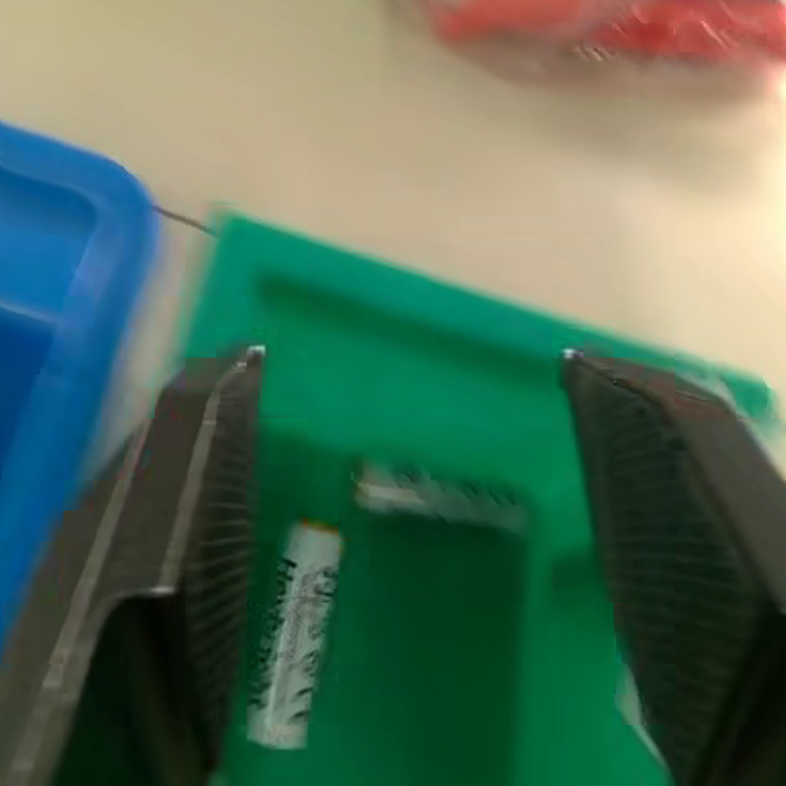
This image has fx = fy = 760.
Suppose the camera faces due south. Is the battery at x=287, y=656 on the west or east side of the blurred pale strip?
East.
Of the battery at x=287, y=656 or the blurred pale strip, which one would someone be wrong to call the one on the left in this photo?
The blurred pale strip.
If the photo is trimmed a little at a time from the top, which of the battery at x=287, y=656 or the blurred pale strip gets cut off first?
The blurred pale strip.
